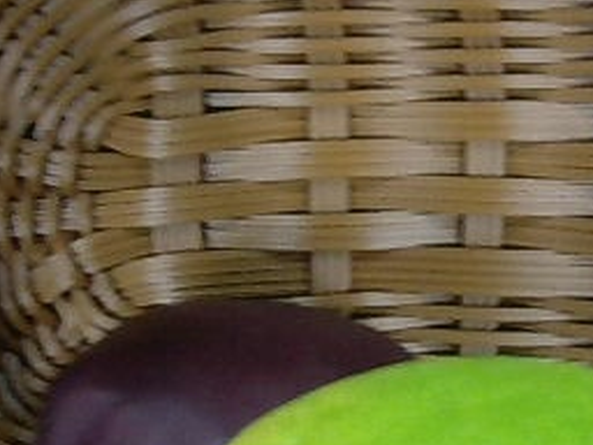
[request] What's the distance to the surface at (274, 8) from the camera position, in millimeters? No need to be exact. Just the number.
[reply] 238
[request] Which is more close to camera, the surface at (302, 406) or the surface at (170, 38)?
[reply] surface at (302, 406)
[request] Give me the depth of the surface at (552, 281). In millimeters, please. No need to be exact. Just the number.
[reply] 239
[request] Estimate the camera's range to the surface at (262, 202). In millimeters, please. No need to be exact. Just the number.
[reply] 242
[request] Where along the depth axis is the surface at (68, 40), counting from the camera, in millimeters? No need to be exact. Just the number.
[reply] 243
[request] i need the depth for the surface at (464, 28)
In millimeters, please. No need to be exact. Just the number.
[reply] 232
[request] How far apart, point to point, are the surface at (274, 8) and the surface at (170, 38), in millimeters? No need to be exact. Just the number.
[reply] 24
